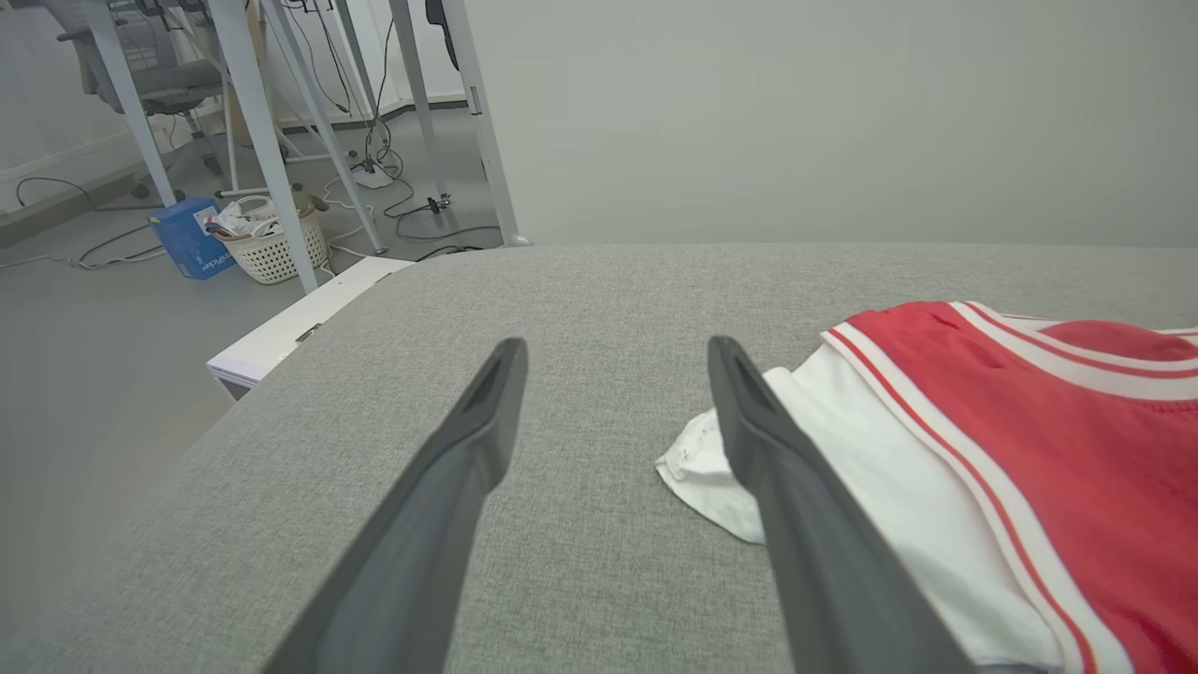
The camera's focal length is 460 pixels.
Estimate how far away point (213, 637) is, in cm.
16.9
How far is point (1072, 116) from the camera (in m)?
0.438
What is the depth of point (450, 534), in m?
0.066
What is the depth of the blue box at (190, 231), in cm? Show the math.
Actual size ≈ 21.2 cm
Opposite edges: (178, 202), (210, 275)
Size in the image = √((210 - 178)² + (275 - 202)²) = 80 px
Distance = focal length · actual size / size in the image = 460 · 21.2 / 80 = 121.9 cm
